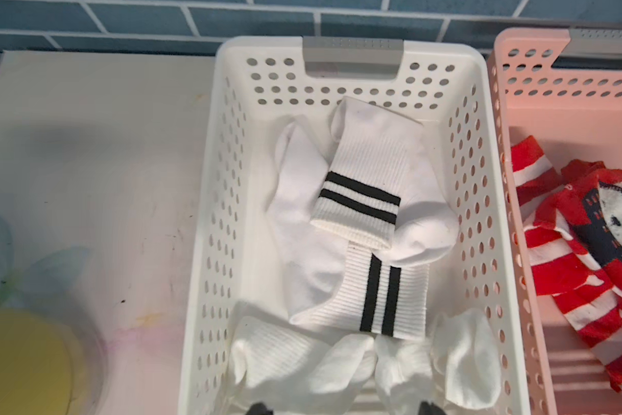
Given the fingertips' 20 centimeters straight-line range, does the white basket at <266, 90> lie out of range? True or false? -> True.
Does going left move the gripper away from the white sock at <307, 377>? True or false? -> False.
in the photo, does the white sock have to go down or up to get to the white basket at <266, 90>? -> Up.
